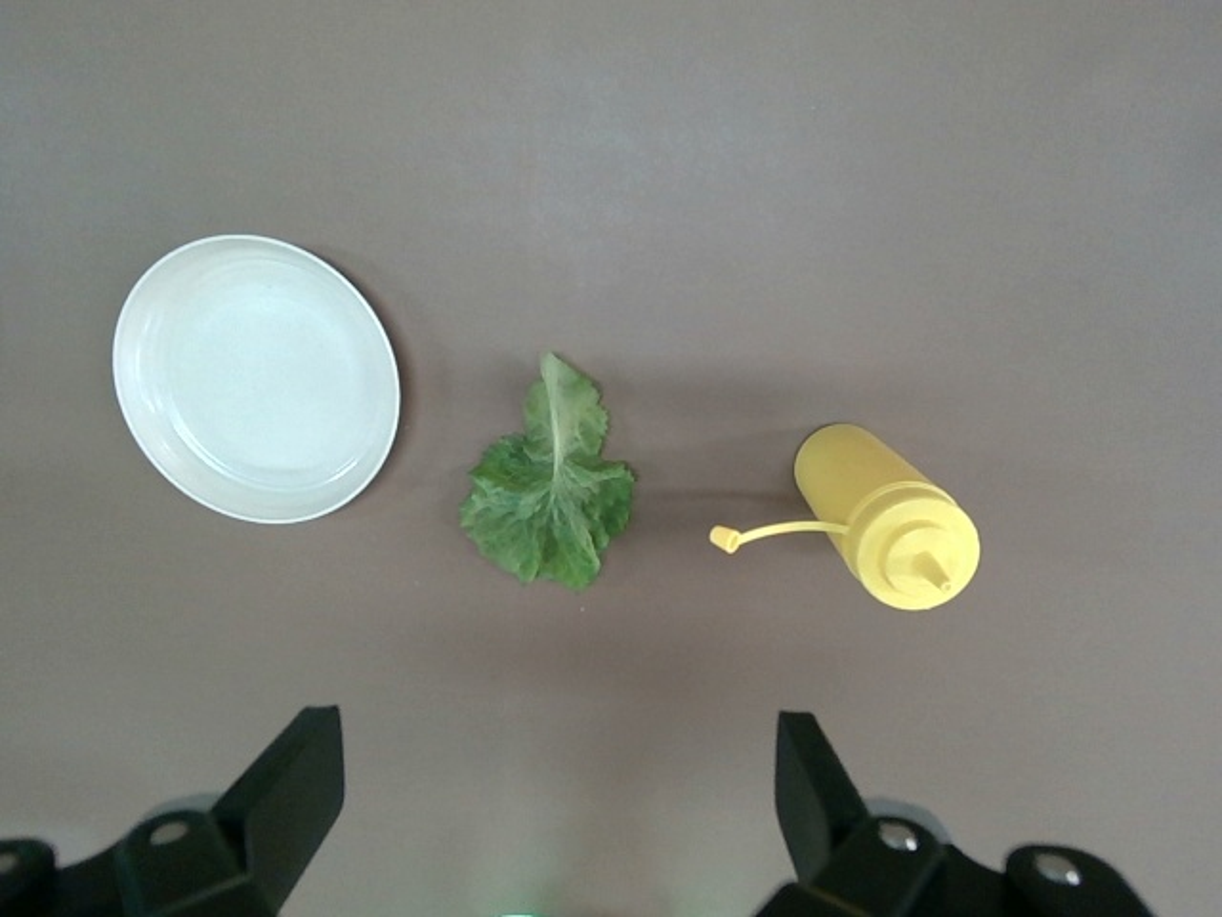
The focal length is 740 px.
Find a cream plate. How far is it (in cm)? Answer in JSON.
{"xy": [256, 377], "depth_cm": 52.2}
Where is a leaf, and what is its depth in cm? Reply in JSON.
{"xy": [545, 507], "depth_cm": 52.3}
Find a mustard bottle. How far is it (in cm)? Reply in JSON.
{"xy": [905, 539], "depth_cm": 35.9}
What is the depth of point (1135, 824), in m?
0.600
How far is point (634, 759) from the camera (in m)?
0.602
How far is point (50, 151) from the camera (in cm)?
49.0
